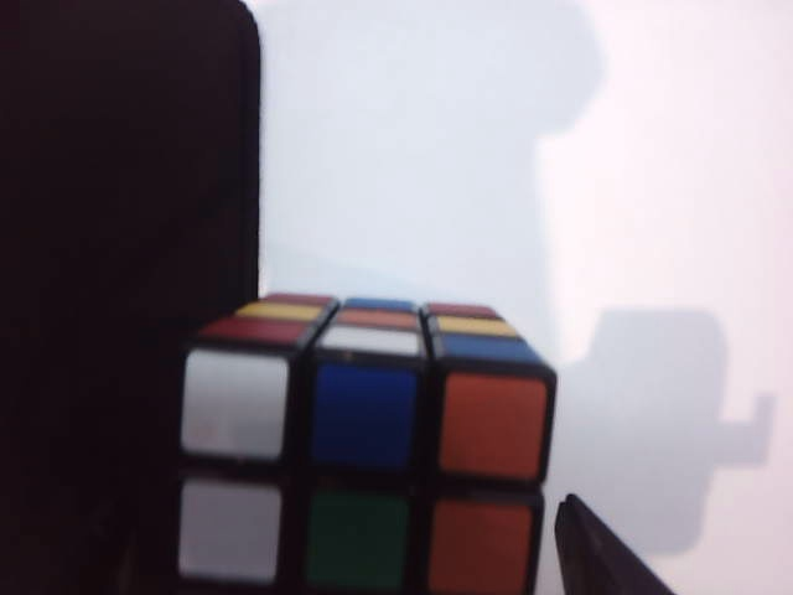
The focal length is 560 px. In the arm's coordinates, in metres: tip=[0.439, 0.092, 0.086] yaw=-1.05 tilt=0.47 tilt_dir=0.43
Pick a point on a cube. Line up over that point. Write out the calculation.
Cube: at (364, 446)
Spot straight below the gripper: (350, 515)
Error right in the image ≈ 0.003 m
Error up in the image ≈ 0.015 m
Image right, in the arm's axes = (cos(yaw), sin(yaw)) = (cos(-1.05), sin(-1.05)) = (0.498, -0.867)
Image up, in the arm's axes = (-sin(yaw), cos(yaw)) = (0.867, 0.498)
Move = error right × image right + error up × image up = 0.003 × (0.498, -0.867) + 0.015 × (0.867, 0.498) = (0.014, 0.005) m
Target = tip + move = (0.439, 0.092) + (0.014, 0.005) = (0.453, 0.097) m
Distance to move = √(0.014² + 0.005²) = 0.015 m
Already lined up (within 0.02 m)? 0.015 < 0.02, so yes
